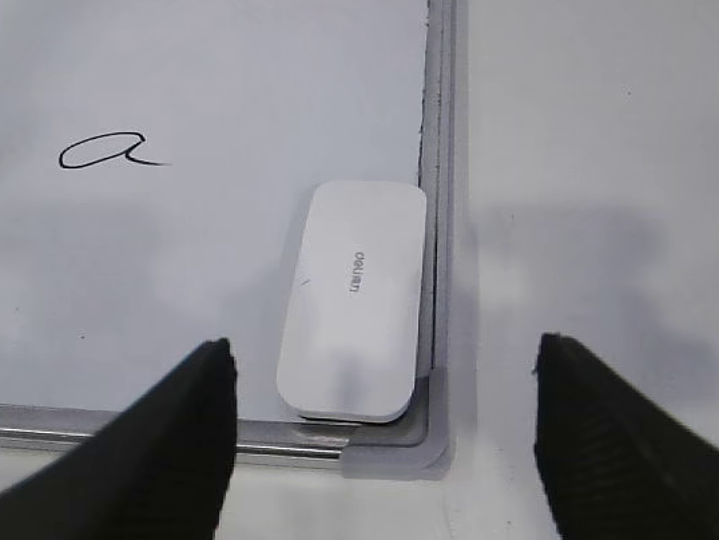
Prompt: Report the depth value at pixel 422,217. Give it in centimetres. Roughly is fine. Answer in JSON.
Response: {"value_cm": 34}

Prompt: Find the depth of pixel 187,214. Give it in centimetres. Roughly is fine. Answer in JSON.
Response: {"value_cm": 39}

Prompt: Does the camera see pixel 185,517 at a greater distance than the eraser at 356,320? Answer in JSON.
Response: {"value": false}

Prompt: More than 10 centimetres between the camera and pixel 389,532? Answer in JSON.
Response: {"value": true}

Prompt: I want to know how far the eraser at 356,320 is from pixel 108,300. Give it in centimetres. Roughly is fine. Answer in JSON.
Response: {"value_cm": 14}

